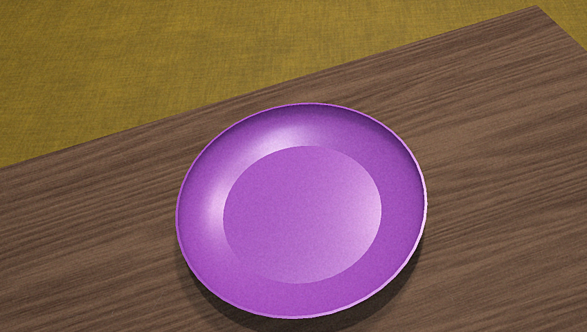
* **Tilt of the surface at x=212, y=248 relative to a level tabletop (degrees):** 22
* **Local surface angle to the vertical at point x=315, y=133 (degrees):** 68
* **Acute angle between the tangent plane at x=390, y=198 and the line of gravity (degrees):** 71
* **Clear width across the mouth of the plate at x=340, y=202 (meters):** 0.199
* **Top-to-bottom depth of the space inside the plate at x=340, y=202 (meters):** 0.022
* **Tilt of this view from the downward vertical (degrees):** 37
